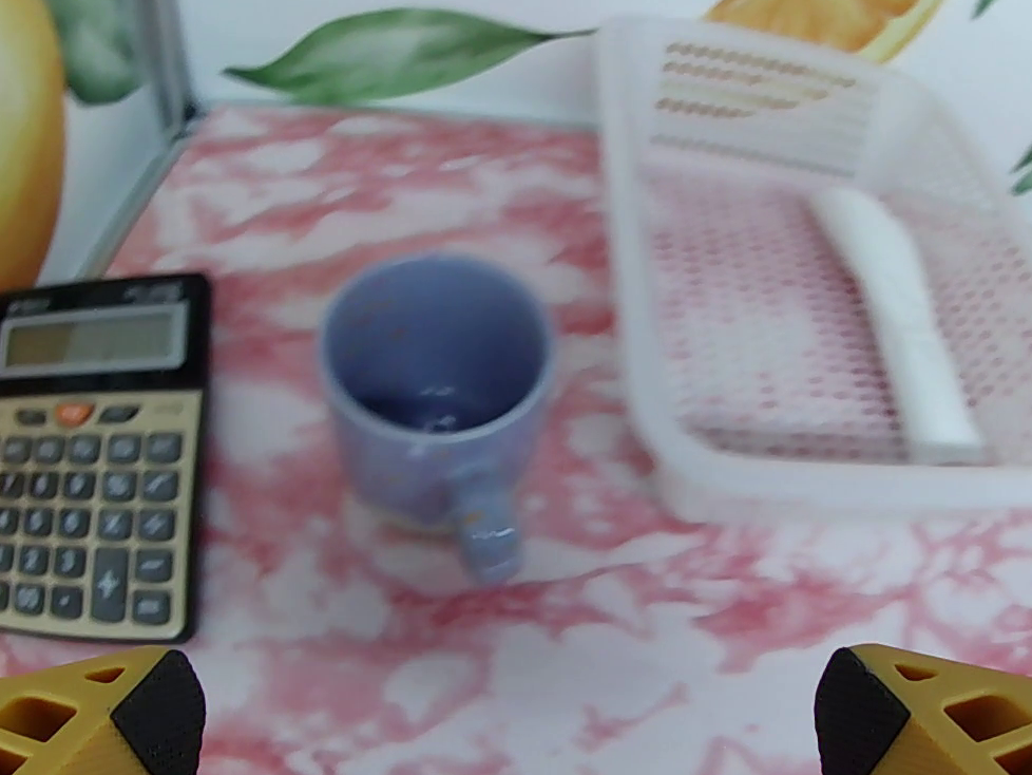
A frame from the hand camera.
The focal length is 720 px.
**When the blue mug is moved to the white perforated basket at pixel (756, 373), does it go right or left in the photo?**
right

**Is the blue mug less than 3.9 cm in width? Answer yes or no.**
No

